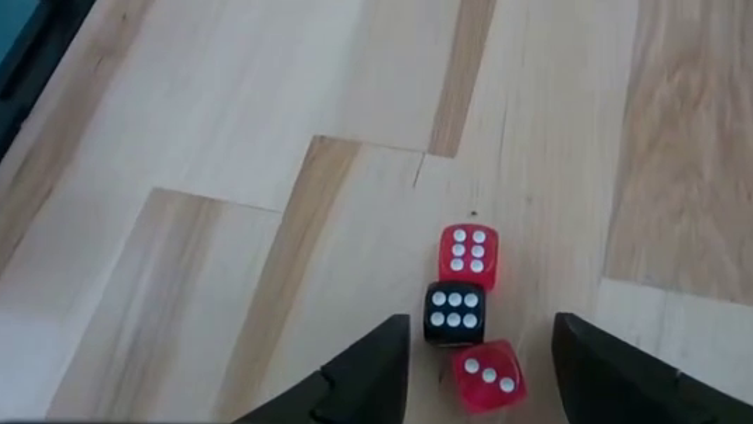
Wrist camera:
If the red die at [490, 381] were knocked straight sideways toward the closer of the photo's left and right edges, which edge would it head for, left or right?
=> Right.
With pixel rows counted downward from the top edge, which has the smaller row number, the tiny dice at [456, 299] or the red die at [490, 381]?
=> The tiny dice.
Tearing strips off a print of this image starting at its bottom, which of the red die at [490, 381] or the tiny dice at [456, 299] is torn away first?
=> The red die.
